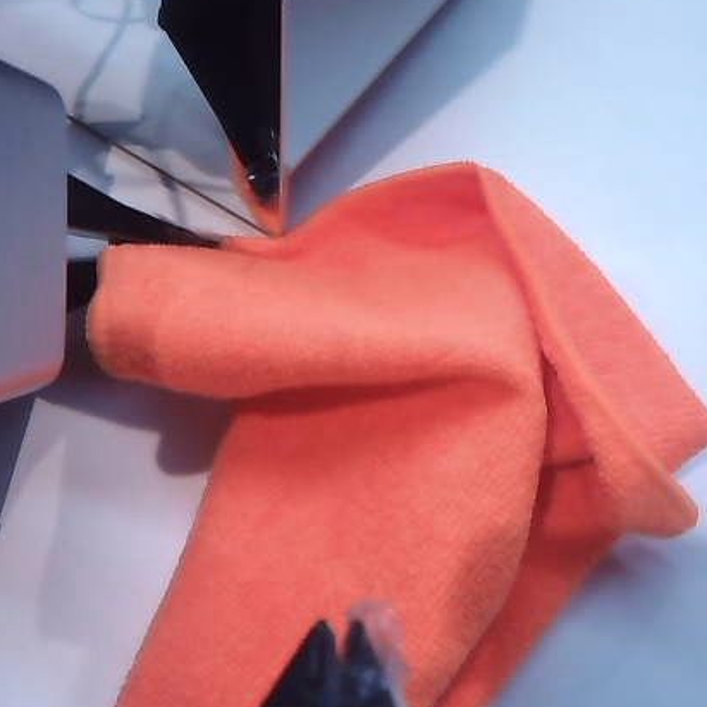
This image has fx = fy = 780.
The cloth at (x=372, y=420) is located 13.3cm from the end effector's fingertips.
